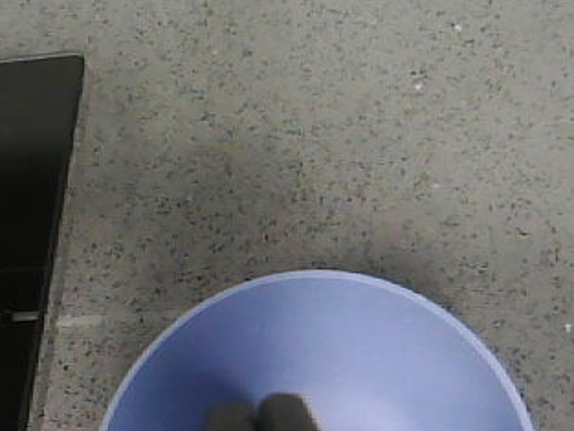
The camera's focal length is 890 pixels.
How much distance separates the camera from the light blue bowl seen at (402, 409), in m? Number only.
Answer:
0.345
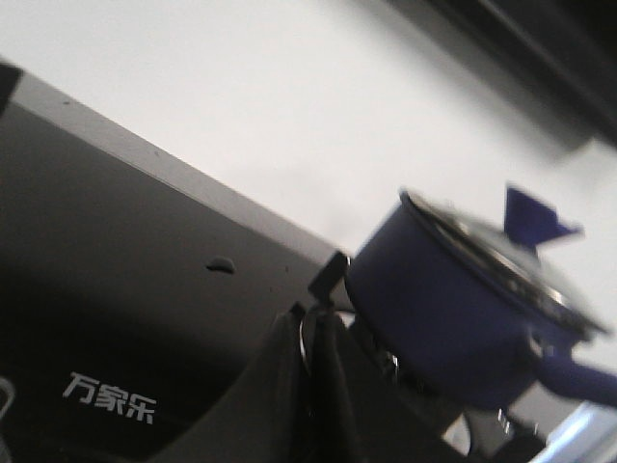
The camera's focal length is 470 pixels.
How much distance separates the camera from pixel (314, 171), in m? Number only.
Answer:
0.592
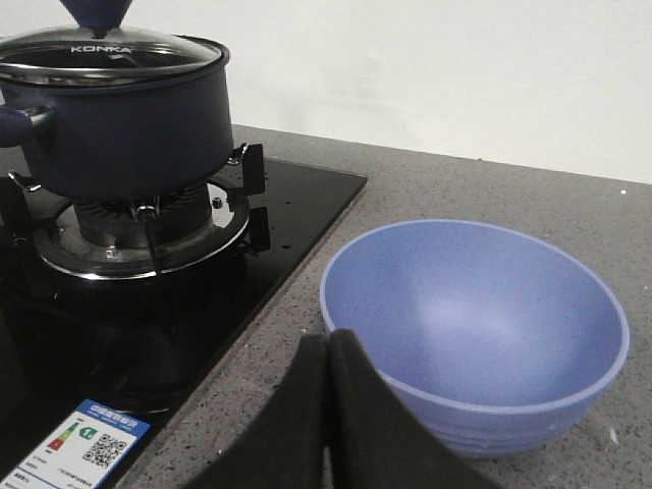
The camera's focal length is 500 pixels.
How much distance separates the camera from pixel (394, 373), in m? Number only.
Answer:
0.295
